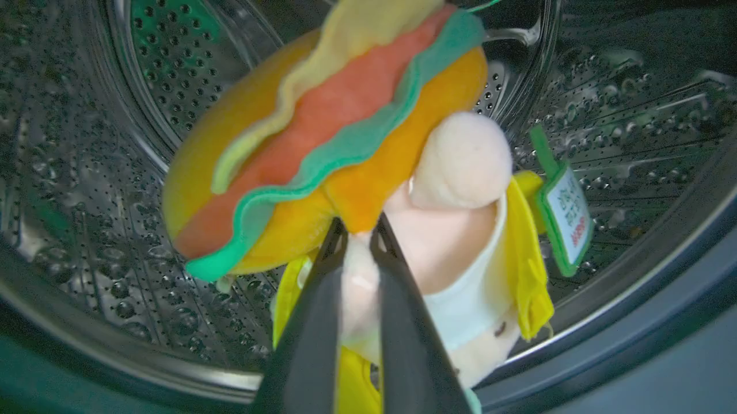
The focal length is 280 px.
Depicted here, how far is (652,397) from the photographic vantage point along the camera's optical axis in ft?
0.406

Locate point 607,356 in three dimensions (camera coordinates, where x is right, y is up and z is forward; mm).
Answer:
(133, -85, 148)

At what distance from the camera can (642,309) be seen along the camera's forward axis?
14.6 cm

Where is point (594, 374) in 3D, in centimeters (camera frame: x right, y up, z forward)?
(12.6, -9.5, 14.7)

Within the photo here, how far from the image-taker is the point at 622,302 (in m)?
0.154

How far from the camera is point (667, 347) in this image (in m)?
0.130

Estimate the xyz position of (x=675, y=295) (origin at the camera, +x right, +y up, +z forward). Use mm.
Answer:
(163, -49, 138)

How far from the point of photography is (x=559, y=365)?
15.9 cm

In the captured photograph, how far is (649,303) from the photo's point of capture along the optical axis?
0.145 meters

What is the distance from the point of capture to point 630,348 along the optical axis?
14.2cm

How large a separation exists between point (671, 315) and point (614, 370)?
1.63 inches

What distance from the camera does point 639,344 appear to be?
0.140m

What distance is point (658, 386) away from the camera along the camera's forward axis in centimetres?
12.4
